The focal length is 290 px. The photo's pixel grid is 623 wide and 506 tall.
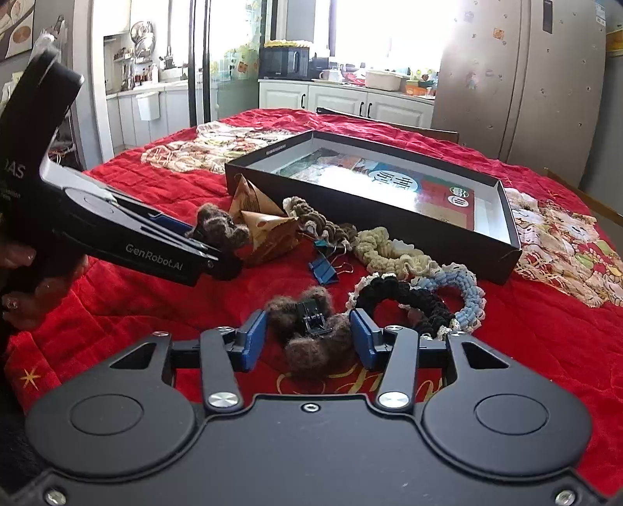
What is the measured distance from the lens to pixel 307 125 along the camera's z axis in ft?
2.104

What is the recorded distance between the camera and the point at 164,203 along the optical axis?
0.324 m

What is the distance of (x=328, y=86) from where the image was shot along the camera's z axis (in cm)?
182.6

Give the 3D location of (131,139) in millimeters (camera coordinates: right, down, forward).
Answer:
(-2234, -1319, 2969)

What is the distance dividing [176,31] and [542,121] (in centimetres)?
389.7

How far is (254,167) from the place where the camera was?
36.4cm

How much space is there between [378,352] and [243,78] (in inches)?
99.05

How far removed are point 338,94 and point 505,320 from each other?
1972mm

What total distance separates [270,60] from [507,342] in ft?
7.821

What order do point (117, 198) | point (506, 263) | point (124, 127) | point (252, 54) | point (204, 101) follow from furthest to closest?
point (124, 127) > point (252, 54) > point (204, 101) > point (506, 263) > point (117, 198)

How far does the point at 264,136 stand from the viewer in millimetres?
574

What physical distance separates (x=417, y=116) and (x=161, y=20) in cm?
356.9

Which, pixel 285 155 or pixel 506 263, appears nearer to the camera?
pixel 506 263

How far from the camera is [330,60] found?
1.983 metres

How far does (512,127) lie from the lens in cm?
110.0

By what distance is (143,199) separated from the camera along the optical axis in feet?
1.077

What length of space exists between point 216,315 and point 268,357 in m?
0.049

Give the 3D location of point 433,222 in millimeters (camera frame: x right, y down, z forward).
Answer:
(106, -20, 234)

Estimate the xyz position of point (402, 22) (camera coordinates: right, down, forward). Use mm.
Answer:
(724, -1727, 1677)

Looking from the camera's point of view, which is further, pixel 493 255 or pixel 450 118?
pixel 450 118

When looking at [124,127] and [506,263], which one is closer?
[506,263]

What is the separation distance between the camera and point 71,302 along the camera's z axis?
0.590 ft

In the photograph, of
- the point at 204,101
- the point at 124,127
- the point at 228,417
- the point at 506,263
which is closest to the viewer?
the point at 228,417
